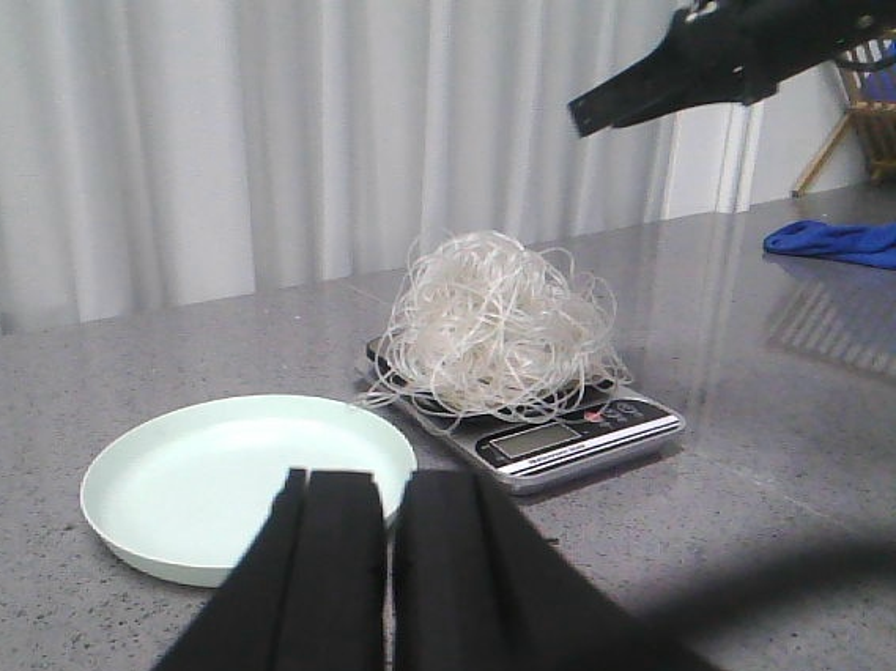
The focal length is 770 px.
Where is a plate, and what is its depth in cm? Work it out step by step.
Pixel: (243, 490)
Endpoints: (98, 533), (396, 427)
Apparent size = sqrt((396 - 98)**2 + (533 - 427)**2) = 316 px
True size ~ 18.1 cm
Distance = focal length * true size / apparent size = 770 * 18.1 / 316 = 44.1 cm
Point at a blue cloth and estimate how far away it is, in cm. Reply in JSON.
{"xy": [833, 240], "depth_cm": 96.3}
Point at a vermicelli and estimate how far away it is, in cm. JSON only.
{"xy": [495, 331], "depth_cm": 49.1}
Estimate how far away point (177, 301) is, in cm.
80.9
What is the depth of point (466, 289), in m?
0.51
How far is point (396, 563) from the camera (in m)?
0.10
